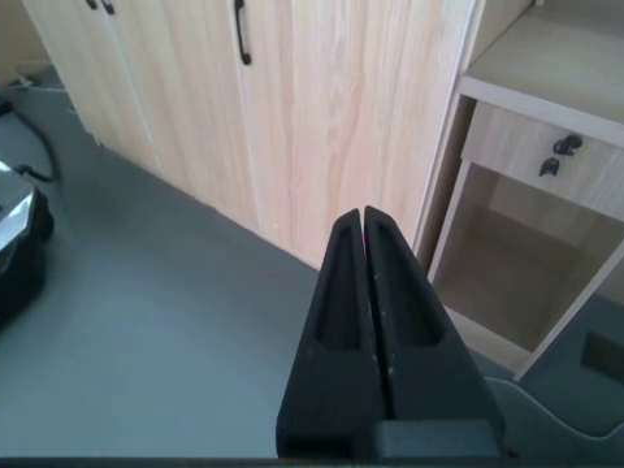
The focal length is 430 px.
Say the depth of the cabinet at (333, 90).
76.4cm
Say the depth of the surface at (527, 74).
62.1cm
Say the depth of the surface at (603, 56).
65.4cm
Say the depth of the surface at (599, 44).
67.9cm
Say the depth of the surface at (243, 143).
99.4cm
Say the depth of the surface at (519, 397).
99.0cm
